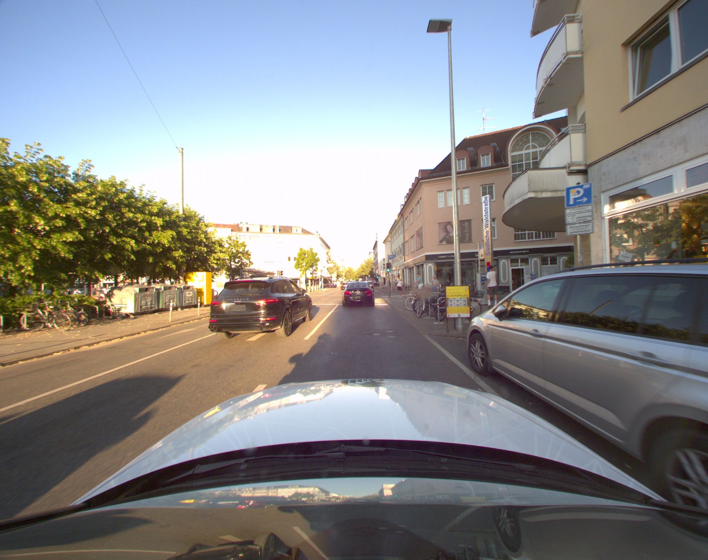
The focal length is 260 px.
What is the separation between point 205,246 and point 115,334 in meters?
12.7

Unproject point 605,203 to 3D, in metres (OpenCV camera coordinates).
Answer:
(6.38, -1.92, 6.86)

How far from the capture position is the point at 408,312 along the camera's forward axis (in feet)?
39.3

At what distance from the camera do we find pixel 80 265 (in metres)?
11.7

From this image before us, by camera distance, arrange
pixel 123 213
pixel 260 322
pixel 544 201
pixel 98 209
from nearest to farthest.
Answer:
pixel 260 322 → pixel 544 201 → pixel 98 209 → pixel 123 213

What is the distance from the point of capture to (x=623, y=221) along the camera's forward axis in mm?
6922

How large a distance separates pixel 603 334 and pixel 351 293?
503 inches

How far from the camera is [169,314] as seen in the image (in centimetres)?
1466

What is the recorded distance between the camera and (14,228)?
9867 millimetres

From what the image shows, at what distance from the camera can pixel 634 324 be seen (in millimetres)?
1989

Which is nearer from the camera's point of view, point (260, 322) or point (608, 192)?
point (260, 322)

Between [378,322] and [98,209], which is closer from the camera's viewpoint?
[378,322]

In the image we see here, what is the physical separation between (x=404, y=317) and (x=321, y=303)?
8628 millimetres

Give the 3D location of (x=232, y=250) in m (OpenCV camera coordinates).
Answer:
(-14.93, -3.21, 31.28)

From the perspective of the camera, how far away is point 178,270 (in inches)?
709

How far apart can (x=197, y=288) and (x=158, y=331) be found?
9.27 metres

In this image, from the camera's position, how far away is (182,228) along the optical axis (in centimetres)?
1715

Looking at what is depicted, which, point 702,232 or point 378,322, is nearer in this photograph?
point 378,322

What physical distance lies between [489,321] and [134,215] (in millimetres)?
17797

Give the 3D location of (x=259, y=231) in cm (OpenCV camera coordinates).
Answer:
(-2985, -1383, 7935)

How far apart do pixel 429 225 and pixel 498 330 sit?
77.6ft

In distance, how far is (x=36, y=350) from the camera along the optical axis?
6.94 meters

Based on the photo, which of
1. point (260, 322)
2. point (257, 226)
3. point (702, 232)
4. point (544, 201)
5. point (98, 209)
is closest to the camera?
point (260, 322)
